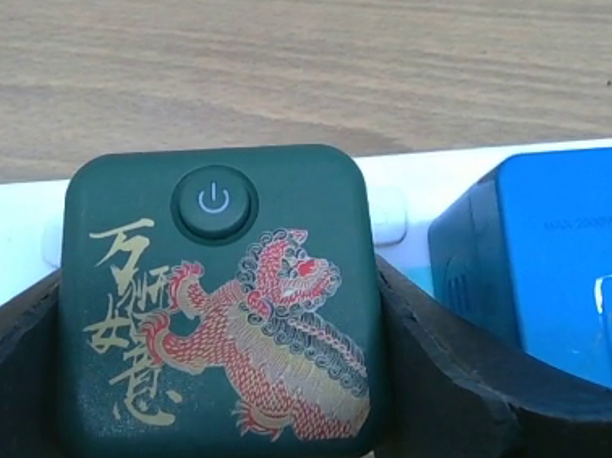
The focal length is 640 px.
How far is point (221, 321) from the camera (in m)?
0.100
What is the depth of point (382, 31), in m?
0.203
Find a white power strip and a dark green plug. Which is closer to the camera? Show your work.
White power strip: pixel (13, 217), depth ≈ 17.5 cm
Dark green plug: pixel (222, 335), depth ≈ 10.0 cm
Comparison: 10.0 < 17.5
Closer to the camera: dark green plug
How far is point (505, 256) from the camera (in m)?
0.106
